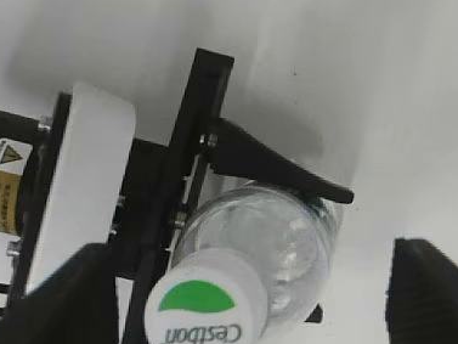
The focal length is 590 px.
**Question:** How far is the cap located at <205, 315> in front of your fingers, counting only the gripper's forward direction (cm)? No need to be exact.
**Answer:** 2 cm.

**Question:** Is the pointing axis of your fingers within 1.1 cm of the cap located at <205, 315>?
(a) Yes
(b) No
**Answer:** b

